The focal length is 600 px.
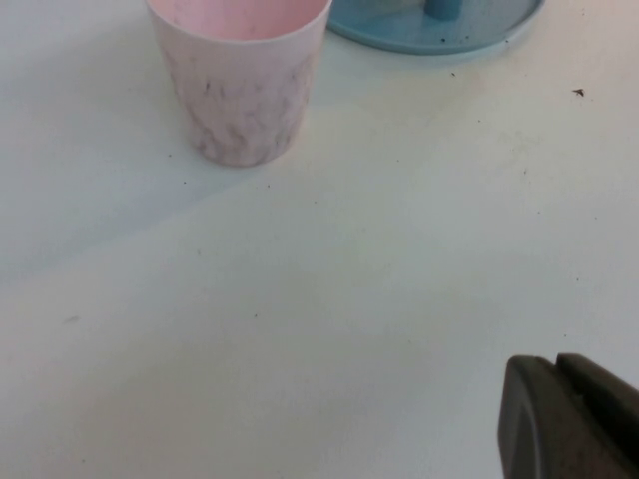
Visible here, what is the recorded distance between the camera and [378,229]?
29.3 cm

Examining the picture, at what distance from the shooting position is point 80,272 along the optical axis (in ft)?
0.889

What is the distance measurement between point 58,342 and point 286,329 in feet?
0.308

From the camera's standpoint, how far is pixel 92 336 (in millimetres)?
253

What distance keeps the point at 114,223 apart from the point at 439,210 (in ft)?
0.521

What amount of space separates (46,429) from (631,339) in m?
0.246

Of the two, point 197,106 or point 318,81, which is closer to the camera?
point 197,106

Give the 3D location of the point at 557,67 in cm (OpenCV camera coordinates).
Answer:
(14.6, -10.9, 36.8)

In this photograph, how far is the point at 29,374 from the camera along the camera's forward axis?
24.3cm

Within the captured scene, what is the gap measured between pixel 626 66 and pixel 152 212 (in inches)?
11.71

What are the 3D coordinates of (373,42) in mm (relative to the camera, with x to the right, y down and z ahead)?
(35, -123, 363)

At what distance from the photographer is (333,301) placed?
0.270 meters

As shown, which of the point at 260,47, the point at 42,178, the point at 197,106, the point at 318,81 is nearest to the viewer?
the point at 260,47

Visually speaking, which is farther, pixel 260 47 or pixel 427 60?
pixel 427 60

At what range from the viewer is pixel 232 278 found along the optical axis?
272 mm

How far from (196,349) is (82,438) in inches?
2.10

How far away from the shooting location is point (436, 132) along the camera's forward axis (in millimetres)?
332

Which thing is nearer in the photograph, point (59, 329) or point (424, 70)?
point (59, 329)

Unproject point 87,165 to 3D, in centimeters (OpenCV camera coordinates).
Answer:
(-11.6, -4.2, 30.9)

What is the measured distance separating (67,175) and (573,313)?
0.252 meters

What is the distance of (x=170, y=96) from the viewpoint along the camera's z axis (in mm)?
338

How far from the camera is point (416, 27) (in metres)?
0.370

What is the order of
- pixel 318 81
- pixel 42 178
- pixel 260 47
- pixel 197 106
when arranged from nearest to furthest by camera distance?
1. pixel 260 47
2. pixel 197 106
3. pixel 42 178
4. pixel 318 81
